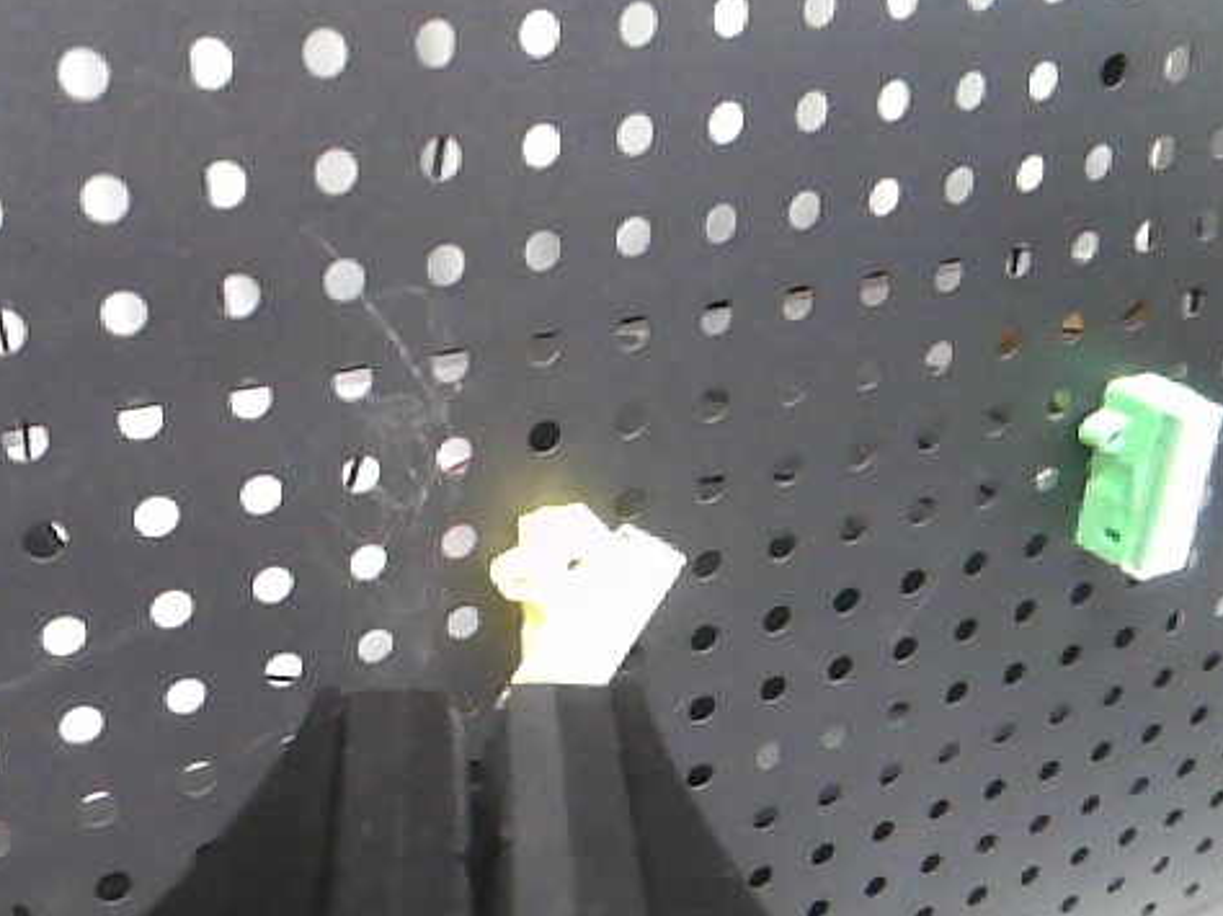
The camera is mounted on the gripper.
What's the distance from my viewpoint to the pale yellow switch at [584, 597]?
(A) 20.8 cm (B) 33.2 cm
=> (A)
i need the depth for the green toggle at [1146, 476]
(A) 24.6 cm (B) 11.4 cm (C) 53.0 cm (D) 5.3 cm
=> (A)
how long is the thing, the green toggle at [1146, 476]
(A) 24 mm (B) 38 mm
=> (B)
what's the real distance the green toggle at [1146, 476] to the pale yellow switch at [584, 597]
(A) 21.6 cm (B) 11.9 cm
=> (B)
